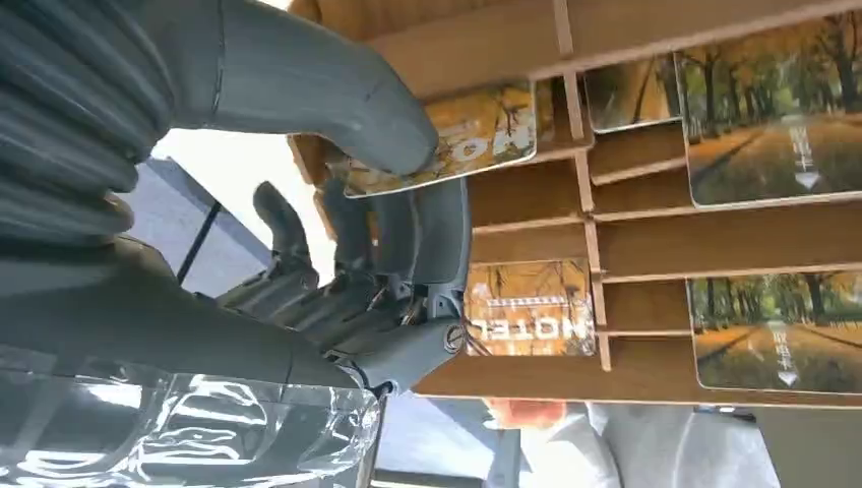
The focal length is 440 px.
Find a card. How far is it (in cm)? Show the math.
Position in the image: (528, 302)
Edges: (526, 263), (532, 355)
Size in the image = √((532 − 526)² + (355 − 263)²) = 92 px
True size ≈ 3.8 cm
Distance = focal length × true size ÷ size in the image = 440 × 3.8 ÷ 92 = 18.2 cm
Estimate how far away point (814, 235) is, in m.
0.145
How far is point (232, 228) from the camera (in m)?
1.628
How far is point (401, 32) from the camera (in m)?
0.177
